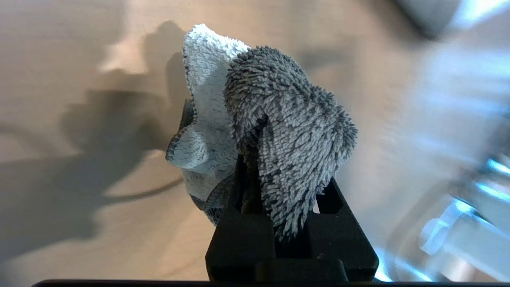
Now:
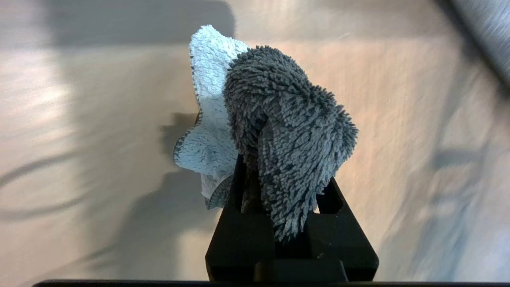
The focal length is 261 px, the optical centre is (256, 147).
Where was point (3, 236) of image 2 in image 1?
out of view
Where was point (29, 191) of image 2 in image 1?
out of view
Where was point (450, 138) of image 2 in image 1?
[309, 30]
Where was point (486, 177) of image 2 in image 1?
[353, 70]
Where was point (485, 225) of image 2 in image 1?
[362, 118]
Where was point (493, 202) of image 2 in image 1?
[364, 94]
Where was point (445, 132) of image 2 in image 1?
[303, 23]
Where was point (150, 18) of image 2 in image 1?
out of view
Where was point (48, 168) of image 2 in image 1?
out of view
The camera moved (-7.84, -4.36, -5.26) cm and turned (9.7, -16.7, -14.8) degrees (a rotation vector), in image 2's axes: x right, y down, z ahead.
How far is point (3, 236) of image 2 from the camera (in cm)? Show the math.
Match in image 1: out of view, so can't triangulate
Estimated depth: about 23.2 cm
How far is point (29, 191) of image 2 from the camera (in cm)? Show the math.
Match in image 1: out of view, so can't triangulate
Estimated depth: about 22.5 cm
